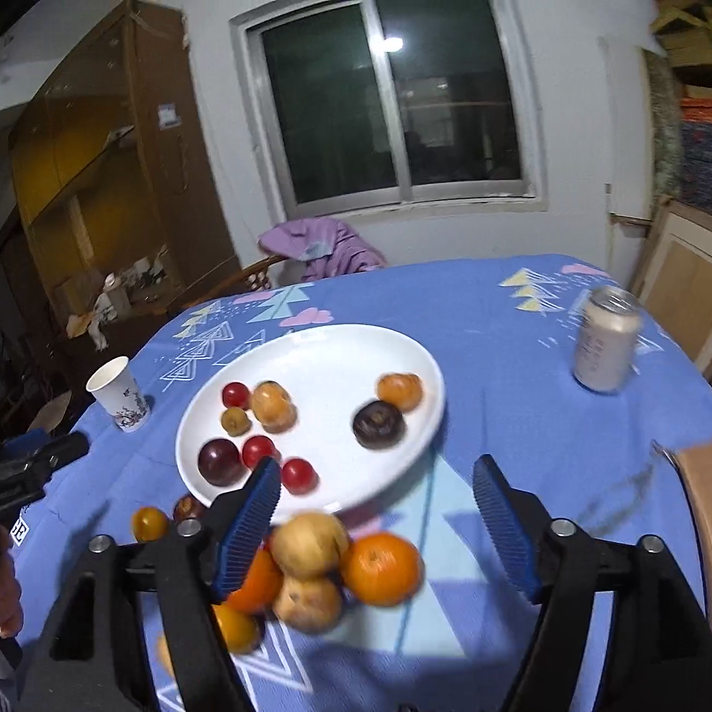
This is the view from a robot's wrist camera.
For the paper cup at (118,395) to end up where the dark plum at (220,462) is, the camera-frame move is 7.7 in to the right, 1.8 in down and 3.3 in back.
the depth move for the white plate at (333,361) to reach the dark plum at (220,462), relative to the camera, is closer
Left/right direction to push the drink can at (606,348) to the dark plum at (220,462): left.
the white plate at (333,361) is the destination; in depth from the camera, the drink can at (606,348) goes farther
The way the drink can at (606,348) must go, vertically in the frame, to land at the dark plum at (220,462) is down.
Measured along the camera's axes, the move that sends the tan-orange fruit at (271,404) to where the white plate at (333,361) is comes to 1.8 in to the right, 1.6 in up and 3.2 in forward.
